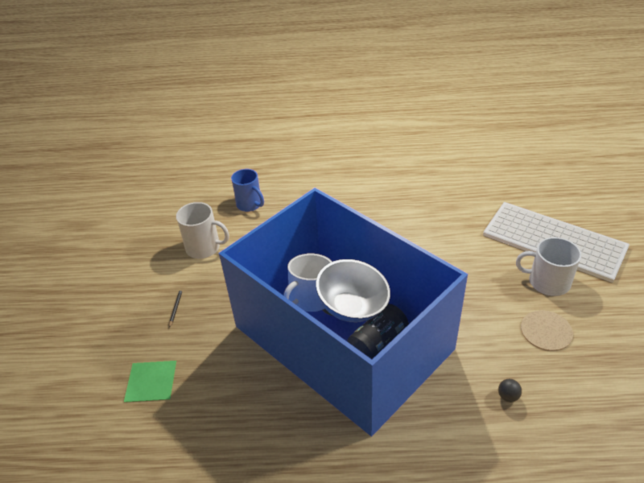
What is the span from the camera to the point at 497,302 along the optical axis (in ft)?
4.284

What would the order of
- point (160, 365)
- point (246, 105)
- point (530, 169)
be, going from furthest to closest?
1. point (246, 105)
2. point (530, 169)
3. point (160, 365)

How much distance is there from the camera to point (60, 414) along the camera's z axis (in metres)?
1.158

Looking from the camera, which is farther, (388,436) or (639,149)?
(639,149)

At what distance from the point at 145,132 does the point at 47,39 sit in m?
0.885

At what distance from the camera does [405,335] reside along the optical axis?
985mm

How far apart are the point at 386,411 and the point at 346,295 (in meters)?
0.222

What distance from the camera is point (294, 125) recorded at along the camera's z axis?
6.076ft

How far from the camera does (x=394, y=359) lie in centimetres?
99.7

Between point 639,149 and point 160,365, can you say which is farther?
point 639,149

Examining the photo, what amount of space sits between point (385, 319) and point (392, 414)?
0.595 feet

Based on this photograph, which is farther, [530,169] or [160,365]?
[530,169]

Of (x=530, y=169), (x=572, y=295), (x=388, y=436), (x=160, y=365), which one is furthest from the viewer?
(x=530, y=169)

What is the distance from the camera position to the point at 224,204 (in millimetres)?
1595

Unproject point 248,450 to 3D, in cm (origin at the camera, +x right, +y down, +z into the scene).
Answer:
(-13.2, 37.4, 108.6)

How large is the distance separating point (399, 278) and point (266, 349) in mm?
306

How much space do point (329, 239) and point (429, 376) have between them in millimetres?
361

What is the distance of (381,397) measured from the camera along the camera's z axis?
3.404ft

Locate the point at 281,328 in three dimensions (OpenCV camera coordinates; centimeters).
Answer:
(-7.5, 16.0, 112.0)

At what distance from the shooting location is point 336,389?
1.089 meters

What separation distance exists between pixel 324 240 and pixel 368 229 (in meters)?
0.167

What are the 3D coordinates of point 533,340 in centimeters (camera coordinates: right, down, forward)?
(42.6, 20.1, 122.3)

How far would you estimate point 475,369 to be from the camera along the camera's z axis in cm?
118.5
